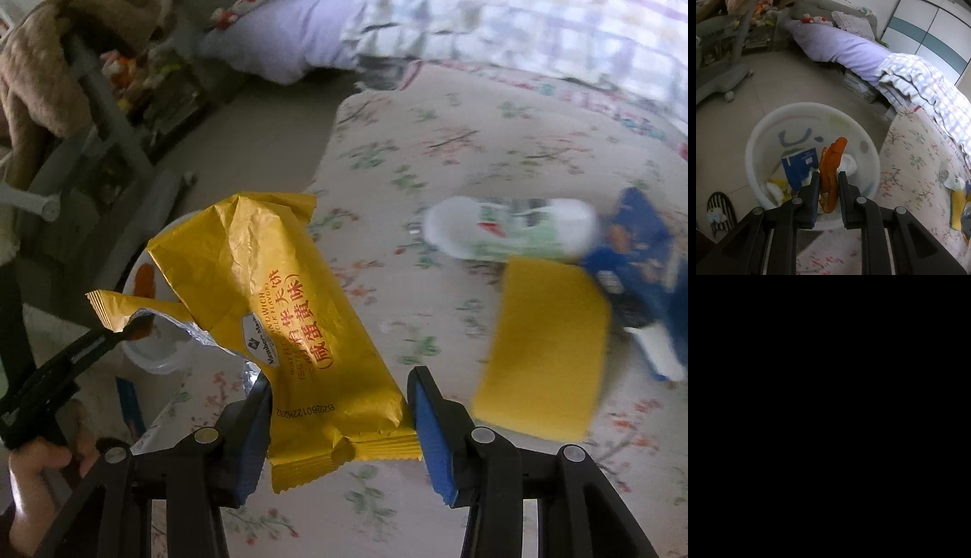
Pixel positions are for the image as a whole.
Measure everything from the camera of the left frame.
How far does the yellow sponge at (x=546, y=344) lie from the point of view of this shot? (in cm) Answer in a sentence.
It's roughly 12.5cm from the lens.
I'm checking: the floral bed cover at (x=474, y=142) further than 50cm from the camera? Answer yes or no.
no
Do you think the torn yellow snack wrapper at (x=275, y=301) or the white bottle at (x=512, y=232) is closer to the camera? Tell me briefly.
The torn yellow snack wrapper.
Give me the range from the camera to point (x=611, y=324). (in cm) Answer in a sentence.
It's roughly 13.7cm from the lens.
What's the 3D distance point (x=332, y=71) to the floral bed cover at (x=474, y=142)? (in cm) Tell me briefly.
About 106.8cm, straight-line.
